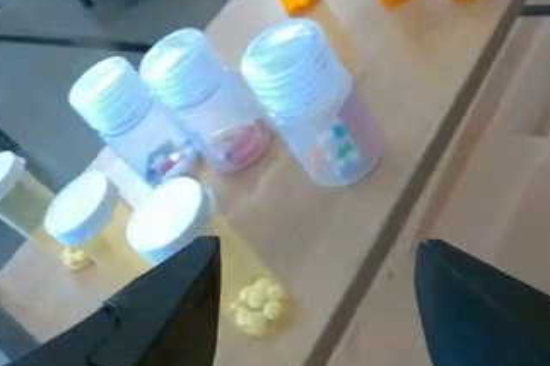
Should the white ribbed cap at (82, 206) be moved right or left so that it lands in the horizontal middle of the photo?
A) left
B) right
B
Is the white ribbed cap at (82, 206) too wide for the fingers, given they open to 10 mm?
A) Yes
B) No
A
